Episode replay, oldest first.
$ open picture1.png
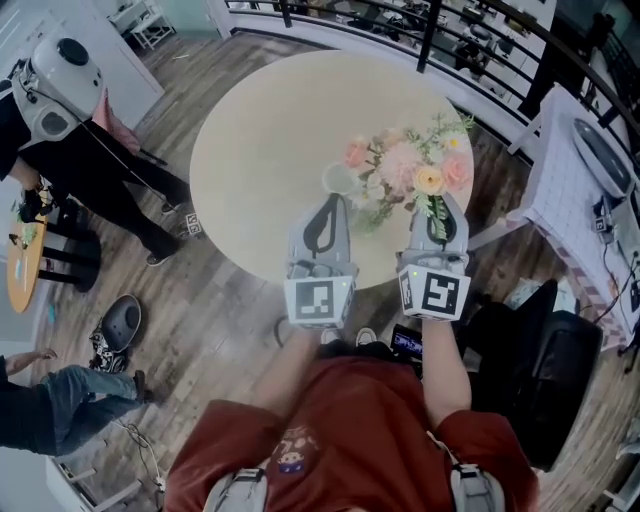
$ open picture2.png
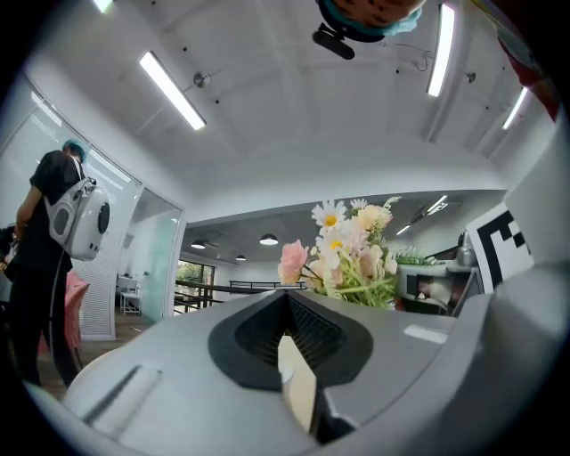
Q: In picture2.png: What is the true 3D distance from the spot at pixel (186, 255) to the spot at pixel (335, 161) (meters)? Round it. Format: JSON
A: {"result_m": 6.8}
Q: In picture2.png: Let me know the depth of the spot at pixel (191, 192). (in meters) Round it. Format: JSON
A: {"result_m": 2.6}
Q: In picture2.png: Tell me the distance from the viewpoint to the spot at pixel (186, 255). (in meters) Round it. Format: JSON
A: {"result_m": 5.4}
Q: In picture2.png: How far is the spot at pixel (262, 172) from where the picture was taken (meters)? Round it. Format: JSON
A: {"result_m": 2.4}
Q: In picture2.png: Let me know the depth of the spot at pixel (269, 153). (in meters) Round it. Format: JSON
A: {"result_m": 2.6}
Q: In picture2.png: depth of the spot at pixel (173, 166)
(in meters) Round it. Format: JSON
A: {"result_m": 2.1}
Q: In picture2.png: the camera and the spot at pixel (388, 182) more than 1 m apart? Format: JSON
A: {"result": true}
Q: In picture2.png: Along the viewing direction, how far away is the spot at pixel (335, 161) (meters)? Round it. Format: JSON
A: {"result_m": 2.1}
